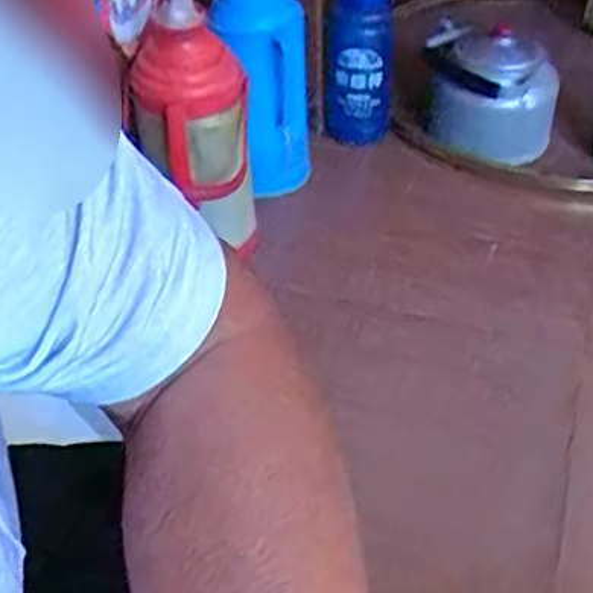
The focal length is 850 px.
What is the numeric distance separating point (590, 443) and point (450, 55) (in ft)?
1.990

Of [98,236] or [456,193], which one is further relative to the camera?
[456,193]

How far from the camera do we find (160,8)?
1.036m

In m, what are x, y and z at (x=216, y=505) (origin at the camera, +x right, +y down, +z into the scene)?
(-0.026, 0.069, 0.283)

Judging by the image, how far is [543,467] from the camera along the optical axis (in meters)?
1.107

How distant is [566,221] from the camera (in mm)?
1368

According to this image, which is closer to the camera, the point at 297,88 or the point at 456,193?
the point at 297,88

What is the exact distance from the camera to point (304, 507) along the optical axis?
11.29 inches

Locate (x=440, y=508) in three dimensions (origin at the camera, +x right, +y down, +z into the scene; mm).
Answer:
(199, 294, 1176)

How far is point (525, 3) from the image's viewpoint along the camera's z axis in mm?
1650

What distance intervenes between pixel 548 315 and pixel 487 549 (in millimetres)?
324

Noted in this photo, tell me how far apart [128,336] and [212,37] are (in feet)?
2.691

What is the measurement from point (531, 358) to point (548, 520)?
0.215 meters

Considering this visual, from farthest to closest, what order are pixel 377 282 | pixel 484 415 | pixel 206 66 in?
pixel 377 282
pixel 484 415
pixel 206 66

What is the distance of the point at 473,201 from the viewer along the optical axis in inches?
54.54

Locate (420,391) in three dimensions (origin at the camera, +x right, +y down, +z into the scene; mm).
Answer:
(180, 138, 1235)

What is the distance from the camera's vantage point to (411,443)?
4.053 ft

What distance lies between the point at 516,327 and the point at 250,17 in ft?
1.835

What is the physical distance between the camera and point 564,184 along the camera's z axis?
4.343ft

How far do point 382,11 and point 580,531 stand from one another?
0.770 m

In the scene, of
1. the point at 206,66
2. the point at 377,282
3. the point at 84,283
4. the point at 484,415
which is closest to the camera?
the point at 84,283

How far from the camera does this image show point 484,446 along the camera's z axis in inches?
45.76
